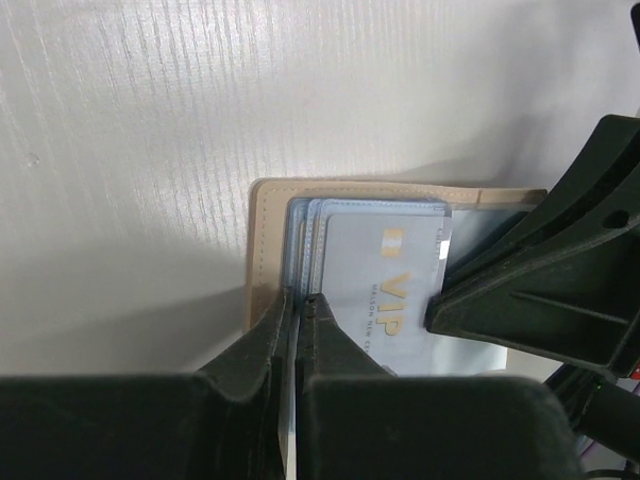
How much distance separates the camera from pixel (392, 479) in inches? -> 1.1
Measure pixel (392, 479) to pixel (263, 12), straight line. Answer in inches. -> 5.1
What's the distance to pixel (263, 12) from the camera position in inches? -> 4.9
